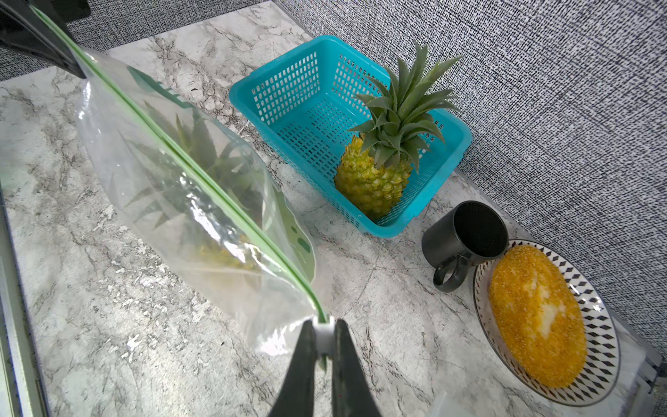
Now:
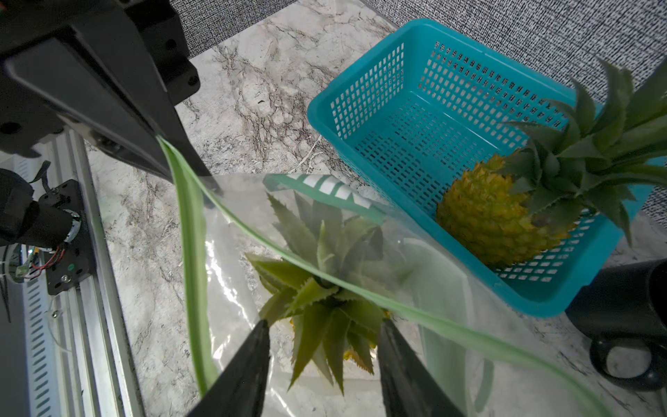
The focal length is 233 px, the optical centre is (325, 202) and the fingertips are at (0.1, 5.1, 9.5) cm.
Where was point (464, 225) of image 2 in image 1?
[345, 180]
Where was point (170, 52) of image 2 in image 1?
[80, 9]
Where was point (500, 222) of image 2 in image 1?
[362, 172]
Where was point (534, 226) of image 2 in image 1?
[377, 169]
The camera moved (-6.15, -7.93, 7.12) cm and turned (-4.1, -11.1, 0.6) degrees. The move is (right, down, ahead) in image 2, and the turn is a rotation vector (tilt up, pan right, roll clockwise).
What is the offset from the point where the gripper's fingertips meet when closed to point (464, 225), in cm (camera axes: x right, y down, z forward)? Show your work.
Same point in image 1: (345, 180)
Lens distortion: small
Without the rotation = (345, 180) rotated by (4.1, 11.1, -0.6) degrees = (392, 161)
Shift in x = 392 − 464 = -72 px
Pixels from centre = 392 − 325 = 67 px
Depth = (focal length × move right − pixels from centre × move ahead) / shift = (233 × (-6.15) − 67 × 7.12) / (-72) = (-1432.95 − 477.04) / (-72) = -1909.99 / (-72) = 26.5 cm
Right of the camera ≈ 15.9 cm
Down from the camera ≈ 2.4 cm
From the fingertips = (right, down, depth) − fingertips = (15.9, 2.4, 26.5) − (0.1, 5.1, 9.5) = (15.8, -2.7, 17.0) cm
Between the fingers? no
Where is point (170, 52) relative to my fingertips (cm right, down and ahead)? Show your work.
Same point in image 1: (80, 9)
Lens distortion: small, but non-square pixels can throw off triangulation
Estimated depth ≈ 13.7 cm
Right of the camera ≈ -9.1 cm
Down from the camera ≈ -8.2 cm
From the fingertips = (right, down, depth) − fingertips = (-9.1, -8.2, 13.7) − (0.1, 5.1, 9.5) = (-9.2, -13.3, 4.2) cm
Between the fingers? no
